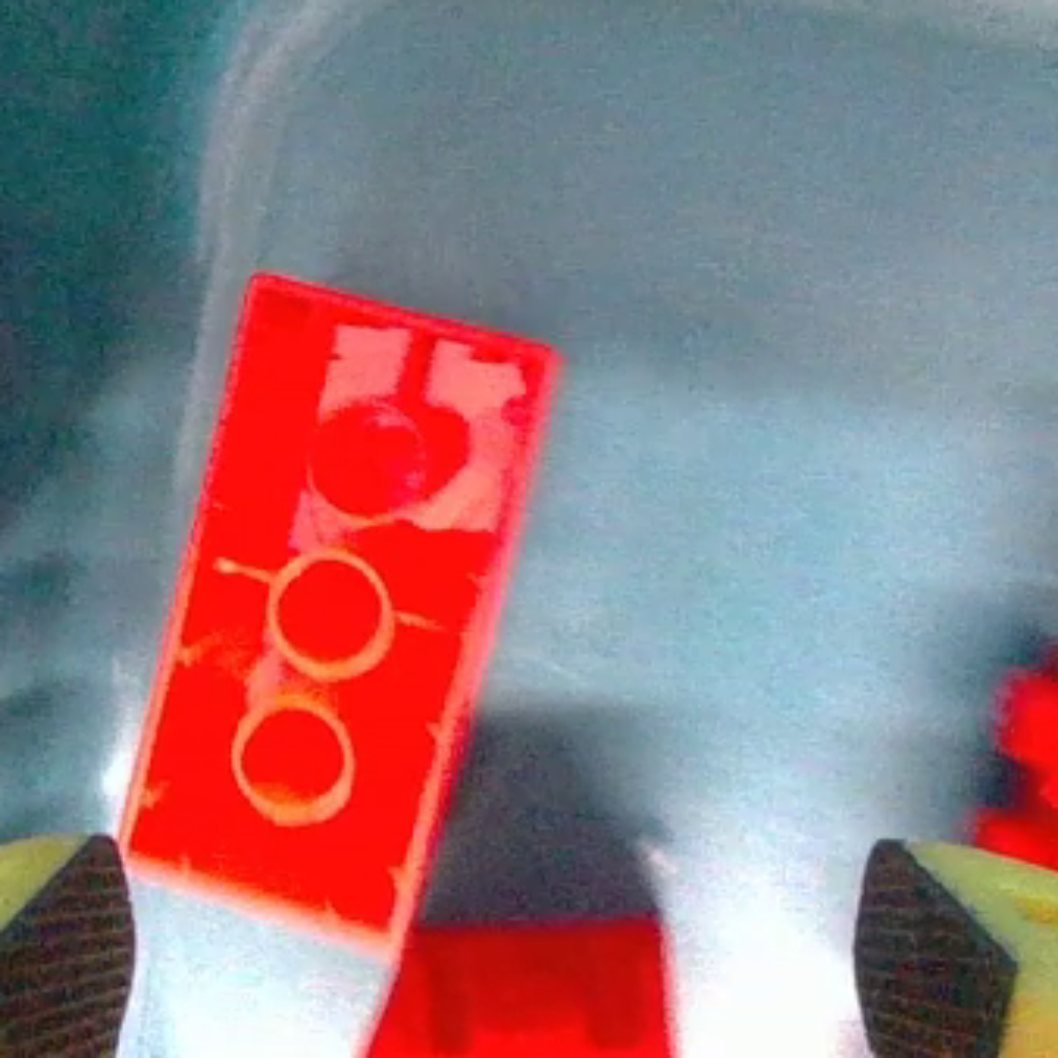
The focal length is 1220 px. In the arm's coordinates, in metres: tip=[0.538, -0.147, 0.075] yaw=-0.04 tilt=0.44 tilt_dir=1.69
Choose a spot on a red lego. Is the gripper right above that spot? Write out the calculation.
Red lego: pixel (336, 599)
Where the gripper would land: (529, 730)
Gap right in the picture ~ -0.019 m
Gap up in the picture ~ 0.018 m
Picture right, in the arm's axes = (cos(yaw), sin(yaw)) = (cos(-0.04), sin(-0.04)) = (0.999, -0.040)
Picture up, in the arm's axes = (-sin(yaw), cos(yaw)) = (0.040, 0.999)
Move = gap right * picture right + gap up * picture up = -0.019 * (0.999, -0.040) + 0.018 * (0.040, 0.999) = (-0.018, 0.019) m
New position = tip + move = (0.538, -0.147) + (-0.018, 0.019) = (0.520, -0.128) m
Distance to move = sqrt((-0.018)**2 + 0.019**2) = 0.026 m
Lined up (within 0.02 m)? 0.026 >= 0.02, so no
